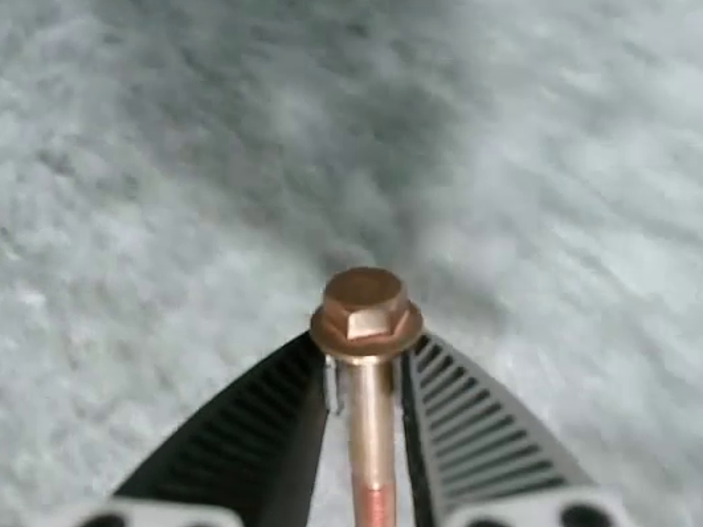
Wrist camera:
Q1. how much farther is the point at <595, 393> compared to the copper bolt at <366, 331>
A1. approximately 4.3cm

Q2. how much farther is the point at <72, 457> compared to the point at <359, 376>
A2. approximately 4.5cm

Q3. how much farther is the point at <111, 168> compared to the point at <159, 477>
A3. approximately 4.5cm

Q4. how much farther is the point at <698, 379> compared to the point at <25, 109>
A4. approximately 2.6cm

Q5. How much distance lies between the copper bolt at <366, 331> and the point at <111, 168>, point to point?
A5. approximately 6.7cm

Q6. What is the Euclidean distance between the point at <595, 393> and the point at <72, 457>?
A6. approximately 13.7cm

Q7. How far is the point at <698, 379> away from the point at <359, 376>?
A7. approximately 9.6cm

